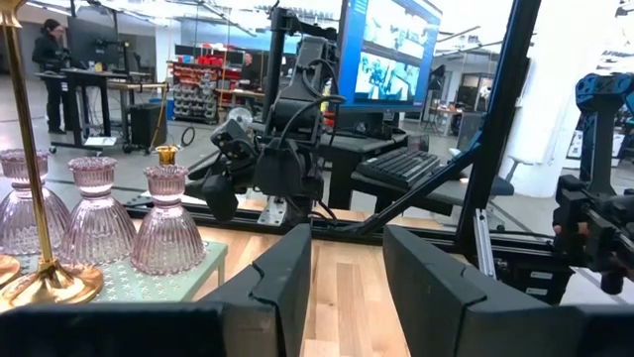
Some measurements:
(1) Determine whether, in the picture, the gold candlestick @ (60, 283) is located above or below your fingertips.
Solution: below
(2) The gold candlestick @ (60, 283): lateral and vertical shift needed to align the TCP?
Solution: left by 21.2 cm, down by 10.3 cm
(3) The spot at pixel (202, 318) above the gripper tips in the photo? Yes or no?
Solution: no
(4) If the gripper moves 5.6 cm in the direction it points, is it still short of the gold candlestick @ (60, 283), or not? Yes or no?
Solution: yes
